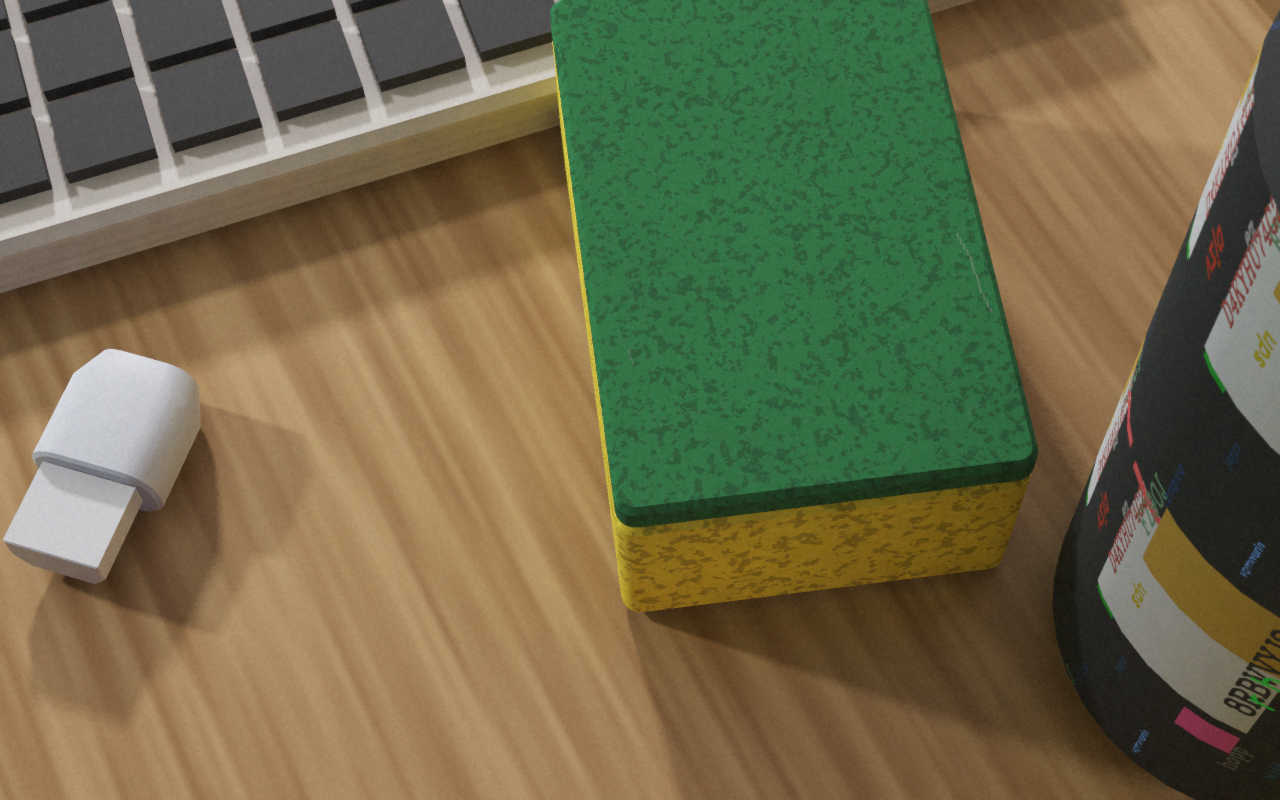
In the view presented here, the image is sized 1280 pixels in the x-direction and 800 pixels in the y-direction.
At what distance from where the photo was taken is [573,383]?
13.55 inches

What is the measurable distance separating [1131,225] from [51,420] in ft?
0.63

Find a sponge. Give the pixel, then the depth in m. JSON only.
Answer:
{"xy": [785, 298], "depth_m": 0.305}

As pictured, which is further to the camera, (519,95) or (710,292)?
(519,95)

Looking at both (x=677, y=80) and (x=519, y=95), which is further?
(x=519, y=95)

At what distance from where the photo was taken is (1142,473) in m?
0.26

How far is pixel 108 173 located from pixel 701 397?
0.401 ft

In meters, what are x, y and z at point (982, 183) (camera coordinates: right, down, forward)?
(0.062, -0.039, 0.362)

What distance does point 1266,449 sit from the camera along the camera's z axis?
0.22 meters

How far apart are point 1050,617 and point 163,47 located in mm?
186

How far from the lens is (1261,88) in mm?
205

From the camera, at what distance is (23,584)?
32.8cm

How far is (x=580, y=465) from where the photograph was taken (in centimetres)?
33.7

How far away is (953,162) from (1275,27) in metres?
0.11

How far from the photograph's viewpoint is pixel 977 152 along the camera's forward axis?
14.38 inches

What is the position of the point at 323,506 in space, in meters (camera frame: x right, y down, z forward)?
(-0.053, 0.018, 0.334)

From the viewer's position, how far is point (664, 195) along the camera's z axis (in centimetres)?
31.4
